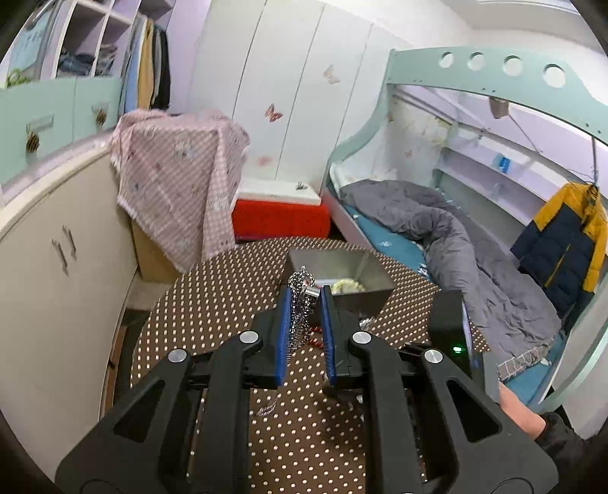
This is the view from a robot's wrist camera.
- the spot at pixel (x=256, y=207) depth value: 1.42 m.
- the spot at pixel (x=361, y=229) depth from viewpoint: 1.29 m.
- camera depth of the spot at pixel (x=415, y=88): 1.49 m.
- the spot at pixel (x=246, y=139) depth estimate: 1.38 m.
- direct distance the spot at pixel (x=361, y=229)–the spot at pixel (x=256, y=207): 0.64 m.
- 3D dist the spot at pixel (x=459, y=154) to the spot at pixel (x=499, y=266): 1.25 m.
- the spot at pixel (x=260, y=75) depth from viewpoint: 1.28 m.
- the spot at pixel (x=459, y=154) depth (from camera): 1.73 m.
